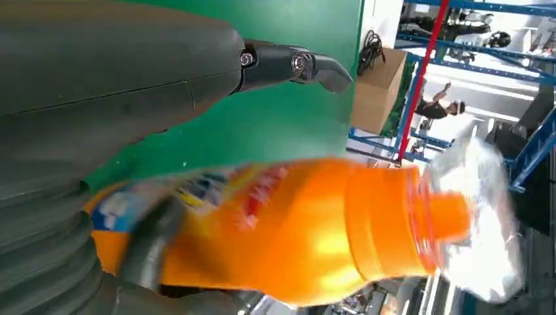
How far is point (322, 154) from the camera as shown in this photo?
0.902m

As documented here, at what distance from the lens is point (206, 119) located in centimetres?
37.1

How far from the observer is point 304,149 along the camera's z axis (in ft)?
2.426
